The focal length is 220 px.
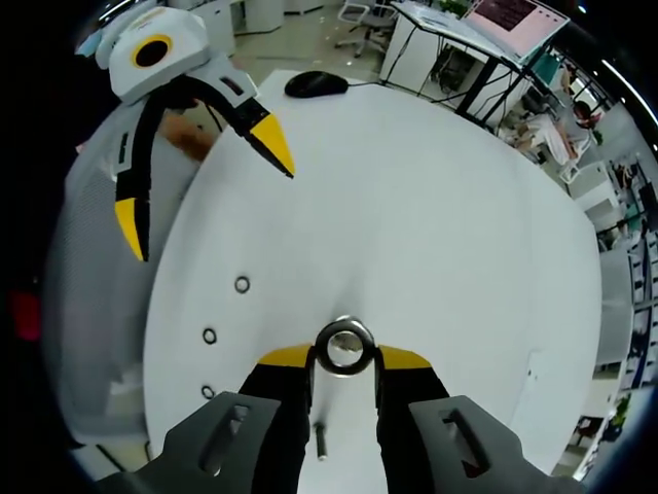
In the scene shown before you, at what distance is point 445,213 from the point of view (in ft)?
0.872

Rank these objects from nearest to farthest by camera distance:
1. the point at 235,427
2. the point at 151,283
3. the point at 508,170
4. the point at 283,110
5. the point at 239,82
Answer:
the point at 235,427
the point at 239,82
the point at 151,283
the point at 283,110
the point at 508,170

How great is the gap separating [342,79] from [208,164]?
0.266 metres

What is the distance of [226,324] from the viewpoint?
0.205m

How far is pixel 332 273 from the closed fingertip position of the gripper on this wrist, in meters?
0.113

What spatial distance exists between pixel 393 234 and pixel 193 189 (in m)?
0.267

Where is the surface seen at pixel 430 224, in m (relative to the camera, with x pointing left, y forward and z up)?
(-0.120, 0.258, 0.034)

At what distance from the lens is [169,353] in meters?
0.185

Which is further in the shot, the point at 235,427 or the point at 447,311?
the point at 447,311

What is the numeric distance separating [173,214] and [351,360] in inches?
11.33

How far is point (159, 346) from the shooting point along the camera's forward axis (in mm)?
185

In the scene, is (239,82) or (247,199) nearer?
(239,82)

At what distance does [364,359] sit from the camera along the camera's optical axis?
12.2cm

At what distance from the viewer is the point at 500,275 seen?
0.829ft

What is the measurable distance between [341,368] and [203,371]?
0.178 m

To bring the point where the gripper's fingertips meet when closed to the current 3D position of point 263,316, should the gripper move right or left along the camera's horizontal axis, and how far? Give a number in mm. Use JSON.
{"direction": "left", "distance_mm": 79}

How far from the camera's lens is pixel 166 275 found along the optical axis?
0.209 metres

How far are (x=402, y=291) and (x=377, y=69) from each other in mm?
1924

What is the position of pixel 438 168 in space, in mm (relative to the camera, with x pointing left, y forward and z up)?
(-154, 286, 126)

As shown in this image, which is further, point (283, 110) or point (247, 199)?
point (283, 110)

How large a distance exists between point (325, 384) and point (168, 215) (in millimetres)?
285

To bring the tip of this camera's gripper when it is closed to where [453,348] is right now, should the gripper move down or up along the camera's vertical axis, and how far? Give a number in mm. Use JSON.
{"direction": "down", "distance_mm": 56}

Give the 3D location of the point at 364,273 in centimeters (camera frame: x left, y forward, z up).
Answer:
(-3.1, 23.4, -2.3)

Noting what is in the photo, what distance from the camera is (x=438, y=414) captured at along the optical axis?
0.153ft

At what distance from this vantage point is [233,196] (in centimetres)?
24.3

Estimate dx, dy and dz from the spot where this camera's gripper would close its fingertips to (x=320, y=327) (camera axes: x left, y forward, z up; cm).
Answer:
(2.0, 8.9, -1.6)

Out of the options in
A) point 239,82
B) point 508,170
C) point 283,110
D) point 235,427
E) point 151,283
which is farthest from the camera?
point 508,170
